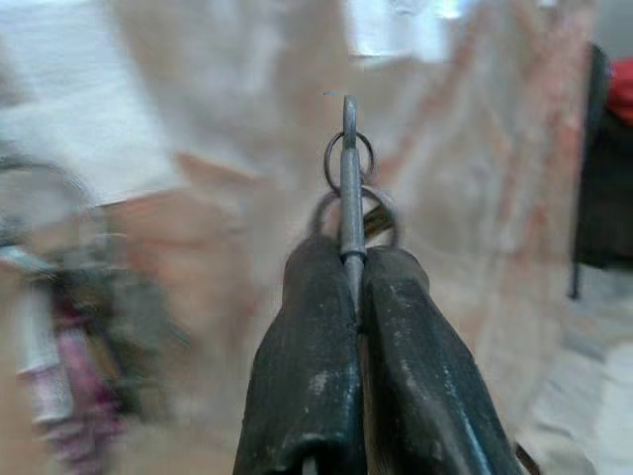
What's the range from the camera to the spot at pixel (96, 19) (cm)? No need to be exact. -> 12cm.
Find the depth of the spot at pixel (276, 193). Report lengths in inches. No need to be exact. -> 7in.
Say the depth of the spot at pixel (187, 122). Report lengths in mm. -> 145mm.
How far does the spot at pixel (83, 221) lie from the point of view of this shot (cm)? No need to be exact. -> 12cm.
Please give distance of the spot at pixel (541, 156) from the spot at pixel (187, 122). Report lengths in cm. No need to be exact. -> 45cm.
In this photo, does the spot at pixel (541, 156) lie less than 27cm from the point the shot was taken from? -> Nope.
